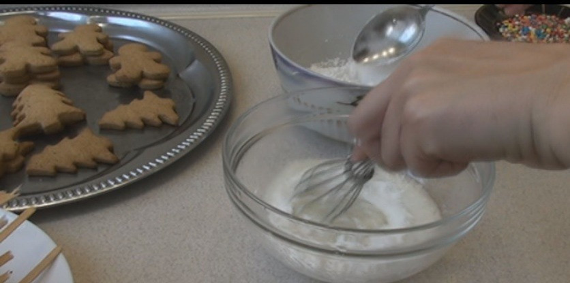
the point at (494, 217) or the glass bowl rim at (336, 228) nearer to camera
glass bowl rim at (336, 228)
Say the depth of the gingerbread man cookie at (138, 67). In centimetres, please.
89.8
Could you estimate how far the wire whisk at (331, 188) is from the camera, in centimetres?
72.2
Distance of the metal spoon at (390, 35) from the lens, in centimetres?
88.1
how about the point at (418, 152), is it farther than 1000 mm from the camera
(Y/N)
N
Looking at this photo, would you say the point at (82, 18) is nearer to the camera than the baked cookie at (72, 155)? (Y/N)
N
